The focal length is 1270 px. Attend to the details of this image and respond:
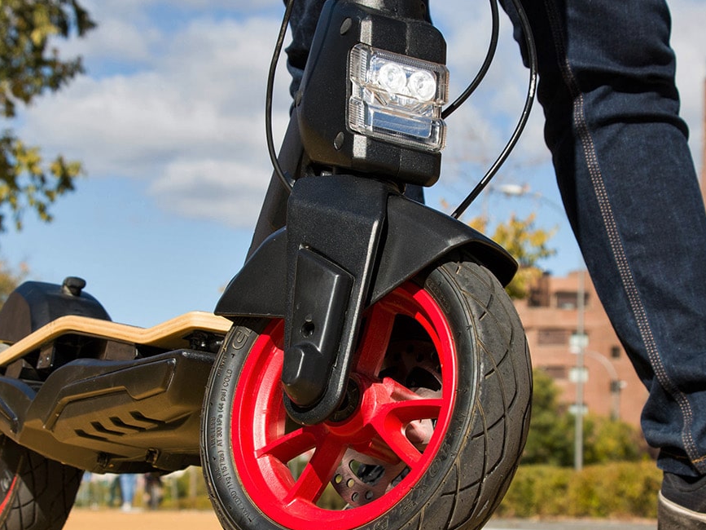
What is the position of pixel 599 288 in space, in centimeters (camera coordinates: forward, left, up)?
(317, -62, -6)

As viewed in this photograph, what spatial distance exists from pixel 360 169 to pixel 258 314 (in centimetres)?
33

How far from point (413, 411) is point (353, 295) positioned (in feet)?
0.75

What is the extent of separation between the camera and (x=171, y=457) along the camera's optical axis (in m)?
3.08

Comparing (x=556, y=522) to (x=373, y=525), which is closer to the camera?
(x=373, y=525)

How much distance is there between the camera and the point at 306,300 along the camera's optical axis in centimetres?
222

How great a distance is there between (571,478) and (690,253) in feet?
48.0

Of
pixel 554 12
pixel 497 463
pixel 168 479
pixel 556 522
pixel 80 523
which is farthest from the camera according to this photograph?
pixel 168 479

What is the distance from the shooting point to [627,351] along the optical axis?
3173mm

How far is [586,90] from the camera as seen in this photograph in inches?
124

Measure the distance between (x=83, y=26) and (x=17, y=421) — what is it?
14.3 meters

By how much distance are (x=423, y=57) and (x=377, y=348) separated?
0.54 m

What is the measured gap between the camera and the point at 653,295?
308 centimetres

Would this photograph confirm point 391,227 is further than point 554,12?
No

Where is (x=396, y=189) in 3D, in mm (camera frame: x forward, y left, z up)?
(2275, -78, 135)

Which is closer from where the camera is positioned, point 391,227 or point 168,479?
point 391,227

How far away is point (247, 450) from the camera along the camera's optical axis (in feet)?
7.58

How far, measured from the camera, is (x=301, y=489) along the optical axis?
2.30 metres

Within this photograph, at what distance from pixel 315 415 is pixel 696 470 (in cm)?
125

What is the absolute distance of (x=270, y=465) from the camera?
2.33 meters

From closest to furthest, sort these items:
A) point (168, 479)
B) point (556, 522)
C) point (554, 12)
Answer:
point (554, 12), point (556, 522), point (168, 479)

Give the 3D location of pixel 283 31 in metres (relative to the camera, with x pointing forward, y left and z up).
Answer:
(2.72, 0.15, 0.50)

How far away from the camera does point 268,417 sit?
7.65 feet
